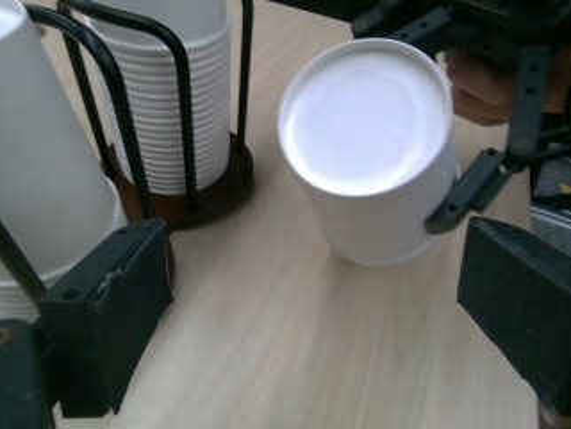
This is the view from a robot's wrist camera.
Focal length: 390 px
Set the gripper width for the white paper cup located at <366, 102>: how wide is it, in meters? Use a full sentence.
The white paper cup located at <366, 102> is roughly 0.050m across.

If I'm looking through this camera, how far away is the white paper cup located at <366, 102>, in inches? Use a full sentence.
The depth of the white paper cup located at <366, 102> is 4.9in.

